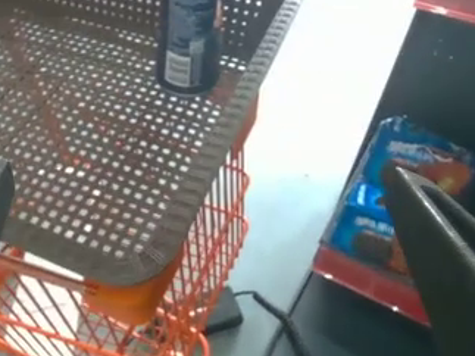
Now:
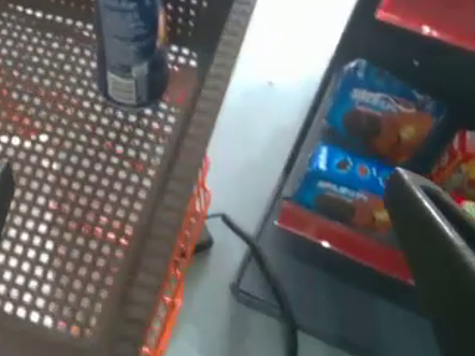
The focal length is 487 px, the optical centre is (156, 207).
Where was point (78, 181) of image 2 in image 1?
[128, 142]
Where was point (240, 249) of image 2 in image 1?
[271, 325]
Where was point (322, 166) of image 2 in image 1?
[360, 202]
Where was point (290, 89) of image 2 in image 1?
[326, 182]
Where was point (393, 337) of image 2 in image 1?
out of view
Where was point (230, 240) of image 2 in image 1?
[261, 317]
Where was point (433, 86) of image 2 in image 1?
[469, 138]
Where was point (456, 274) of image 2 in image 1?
on the gripper
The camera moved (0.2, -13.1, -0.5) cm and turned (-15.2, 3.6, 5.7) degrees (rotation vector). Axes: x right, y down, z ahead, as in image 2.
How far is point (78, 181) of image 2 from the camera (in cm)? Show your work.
In image 1: (128, 142)
Lens distortion: small
Corrected for the turn = (128, 142) rotated by (15.2, -3.6, -5.7) degrees = (80, 7)
Parallax in y = 7 − 181 = -174 px
Pixels from centre = 7 − 207 = -200 px
Depth = (focal length × move down − pixels from centre × move ahead) / parallax = (487 × (-13.1) − (-200) × (-0.5)) / (-174) = (-6379.7 − 100) / (-174) = -6479.7 / (-174) = 37.2 cm
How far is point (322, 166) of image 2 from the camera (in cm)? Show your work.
In image 1: (360, 202)
Lens distortion: small
Corrected for the turn = (360, 202) rotated by (15.2, -3.6, -5.7) degrees = (325, 52)
Parallax in y = 52 − 166 = -114 px
Pixels from centre = 52 − 207 = -155 px
Depth = (focal length × move down − pixels from centre × move ahead) / parallax = (487 × (-13.1) − (-155) × (-0.5)) / (-114) = (-6379.7 − 77.5) / (-114) = -6457.2 / (-114) = 56.6 cm
